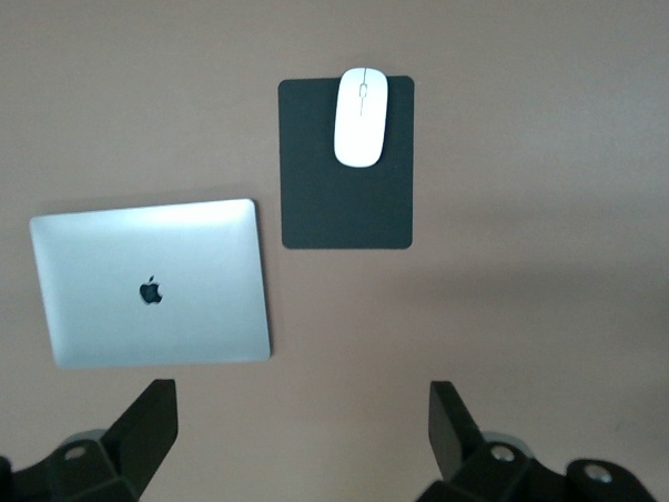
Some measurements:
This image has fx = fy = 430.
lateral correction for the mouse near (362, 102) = Right
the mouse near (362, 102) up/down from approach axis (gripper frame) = Up: 7.5in
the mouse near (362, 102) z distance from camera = 19.5in
